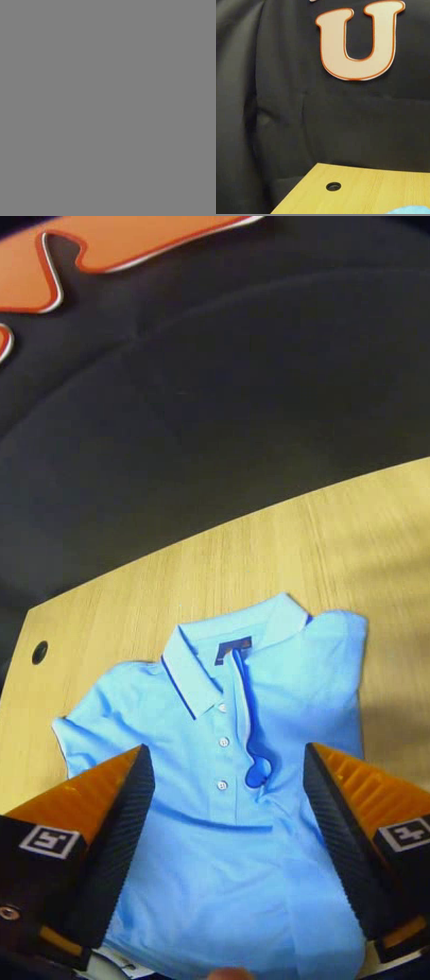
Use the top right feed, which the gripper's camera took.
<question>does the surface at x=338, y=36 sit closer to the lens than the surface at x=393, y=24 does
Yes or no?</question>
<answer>no</answer>
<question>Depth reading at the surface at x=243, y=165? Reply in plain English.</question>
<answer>687 millimeters from the camera.</answer>
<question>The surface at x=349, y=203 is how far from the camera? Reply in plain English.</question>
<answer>It's 492 millimeters away.</answer>
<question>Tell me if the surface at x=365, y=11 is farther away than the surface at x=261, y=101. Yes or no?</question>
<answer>no</answer>
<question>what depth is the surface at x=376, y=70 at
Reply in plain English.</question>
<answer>Approximately 551 millimeters.</answer>
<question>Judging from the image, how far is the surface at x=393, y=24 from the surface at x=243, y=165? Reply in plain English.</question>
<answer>798 millimeters</answer>
